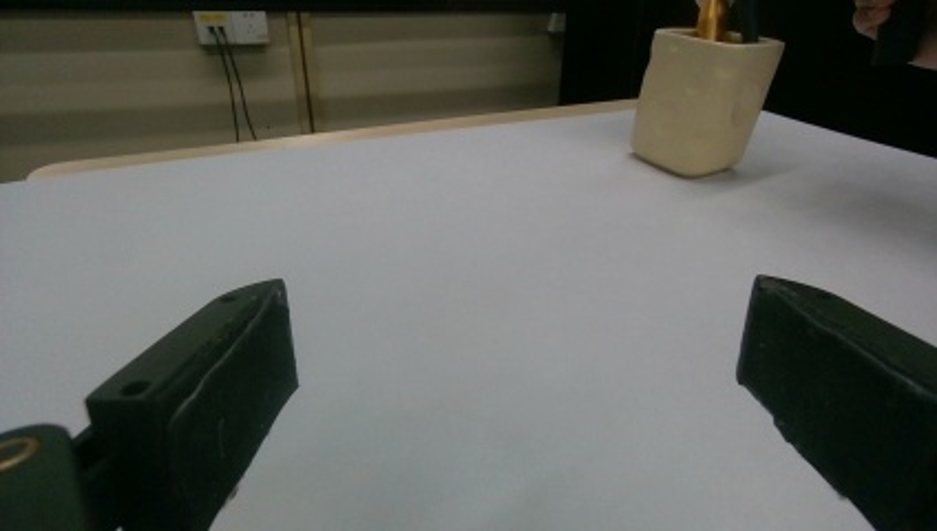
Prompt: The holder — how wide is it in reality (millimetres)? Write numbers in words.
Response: Ninety-seven millimetres

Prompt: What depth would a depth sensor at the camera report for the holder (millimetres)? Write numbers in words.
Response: Three hundred seventy-two millimetres

